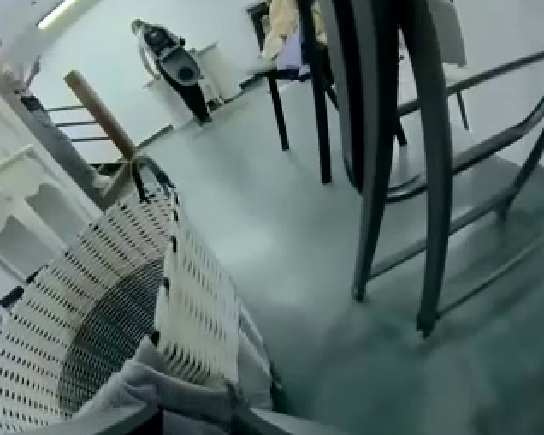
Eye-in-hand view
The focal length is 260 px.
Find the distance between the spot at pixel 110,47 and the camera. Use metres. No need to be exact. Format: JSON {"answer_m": 3.04}
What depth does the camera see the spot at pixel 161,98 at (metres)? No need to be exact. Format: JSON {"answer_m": 3.20}
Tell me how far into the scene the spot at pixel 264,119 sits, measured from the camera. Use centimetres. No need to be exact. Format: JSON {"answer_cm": 205}
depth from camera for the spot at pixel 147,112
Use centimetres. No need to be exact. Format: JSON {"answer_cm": 363}
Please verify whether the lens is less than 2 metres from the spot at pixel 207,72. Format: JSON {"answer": false}
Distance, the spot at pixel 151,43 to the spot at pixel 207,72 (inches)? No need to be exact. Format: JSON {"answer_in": 46}
